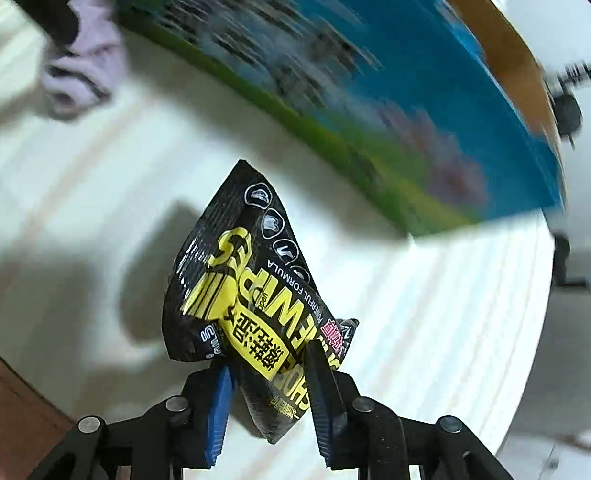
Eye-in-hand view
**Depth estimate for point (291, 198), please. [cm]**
Somewhere near 18.2 cm.

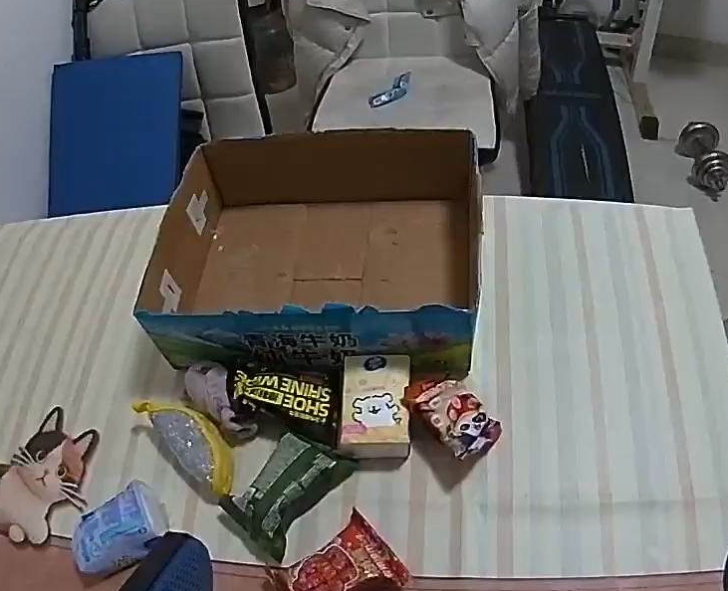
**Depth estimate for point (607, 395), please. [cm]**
Somewhere near 58.8 cm.

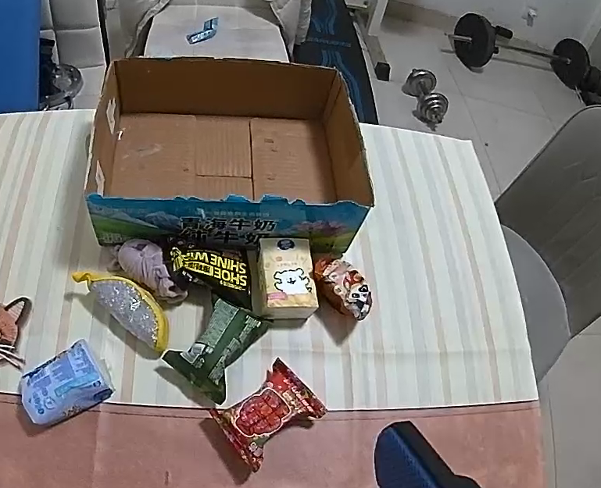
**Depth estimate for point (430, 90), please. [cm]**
Somewhere near 198.8 cm.

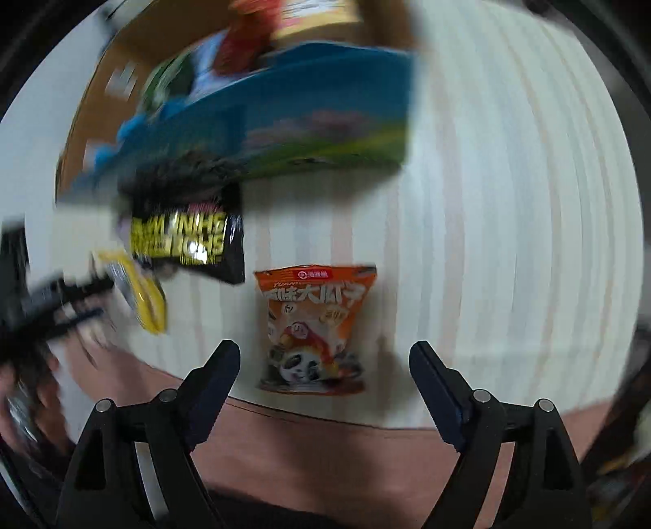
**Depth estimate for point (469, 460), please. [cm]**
Somewhere near 4.0 cm.

